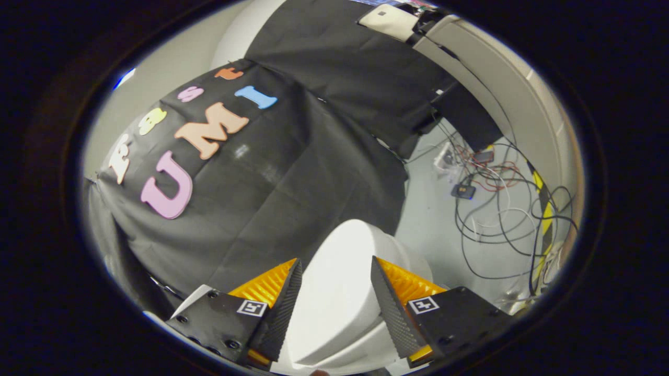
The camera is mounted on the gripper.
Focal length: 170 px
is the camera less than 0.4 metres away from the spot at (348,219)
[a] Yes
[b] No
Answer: b
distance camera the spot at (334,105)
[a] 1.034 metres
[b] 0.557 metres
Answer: a
